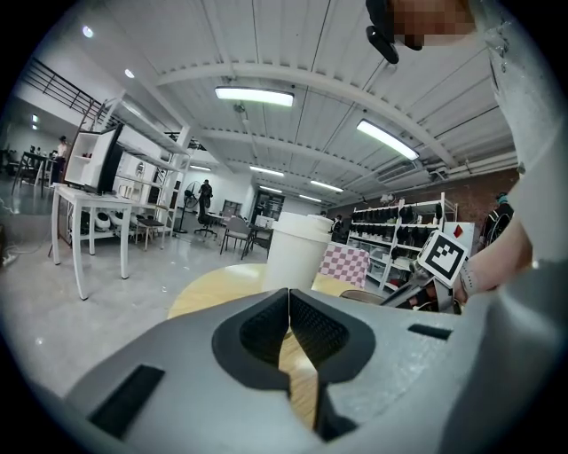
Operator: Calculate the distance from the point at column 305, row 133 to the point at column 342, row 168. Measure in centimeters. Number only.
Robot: 162
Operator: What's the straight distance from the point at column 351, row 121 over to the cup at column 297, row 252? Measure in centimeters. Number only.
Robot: 275
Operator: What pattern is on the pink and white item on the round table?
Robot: Checkered
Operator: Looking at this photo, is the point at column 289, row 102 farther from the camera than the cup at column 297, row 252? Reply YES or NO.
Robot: YES
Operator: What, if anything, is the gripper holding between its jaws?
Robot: Nothing
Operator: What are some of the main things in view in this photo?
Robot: A white cup on a round table, a white desk, chairs, shelves, ceiling lights and a few people are in view.
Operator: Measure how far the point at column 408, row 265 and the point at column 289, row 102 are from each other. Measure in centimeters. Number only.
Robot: 333
